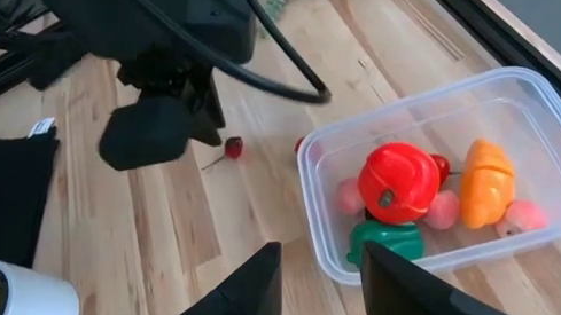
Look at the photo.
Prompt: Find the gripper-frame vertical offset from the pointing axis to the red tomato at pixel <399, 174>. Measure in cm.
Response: down by 2.4

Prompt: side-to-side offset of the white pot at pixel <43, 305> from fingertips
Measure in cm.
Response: left by 24.4

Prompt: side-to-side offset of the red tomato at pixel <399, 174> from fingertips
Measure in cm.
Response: right by 6.6

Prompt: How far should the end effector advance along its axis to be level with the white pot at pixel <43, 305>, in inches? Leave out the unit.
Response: 7.5

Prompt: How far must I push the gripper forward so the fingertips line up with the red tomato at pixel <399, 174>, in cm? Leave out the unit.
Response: 15.4

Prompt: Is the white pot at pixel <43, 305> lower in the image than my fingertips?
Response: yes

